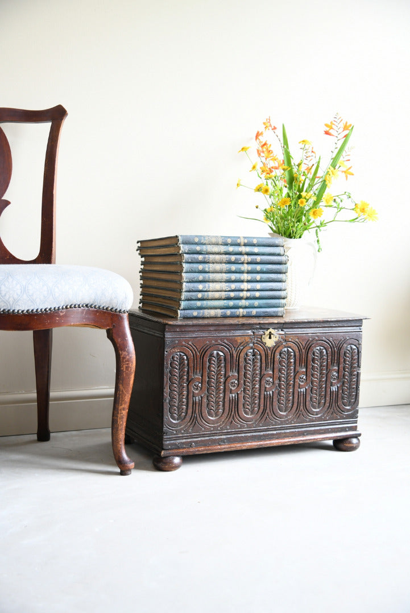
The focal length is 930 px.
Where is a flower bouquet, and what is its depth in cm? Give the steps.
Location: (305, 184)
Edges: (256, 142), (360, 222)
Size in pixels = √((360 − 256)² + (222 − 142)²) = 131 px
Real size ≈ 35.5 cm
Depth = focal length × real size ÷ size in pixels = 930 × 35.5 ÷ 131 = 252.0 cm
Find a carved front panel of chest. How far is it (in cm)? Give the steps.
Location: (260, 382)
Edges: (164, 391), (359, 373)
Size in pixels = √((359 − 164)² + (391 − 373)²) = 196 px
Real size ≈ 47.6 cm
Depth = focal length × real size ÷ size in pixels = 930 × 47.6 ÷ 196 = 225.9 cm
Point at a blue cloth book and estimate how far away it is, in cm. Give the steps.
Location: (214, 277)
Edges: (141, 274), (285, 278)
Size in pixels = √((285 − 141)² + (278 − 274)²) = 144 px
Real size ≈ 34.5 cm
Depth = focal length × real size ÷ size in pixels = 930 × 34.5 ÷ 144 = 222.8 cm
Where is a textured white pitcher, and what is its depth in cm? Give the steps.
Location: (299, 268)
Edges: (295, 307), (305, 232)
Size in pixels = √((305 − 295)² + (307 − 232)²) = 76 px
Real size ≈ 20.0 cm
Depth = focal length × real size ÷ size in pixels = 930 × 20.0 ÷ 76 = 244.7 cm
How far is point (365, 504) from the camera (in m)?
2.000
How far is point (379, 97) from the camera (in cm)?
288.2
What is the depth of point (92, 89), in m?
2.492
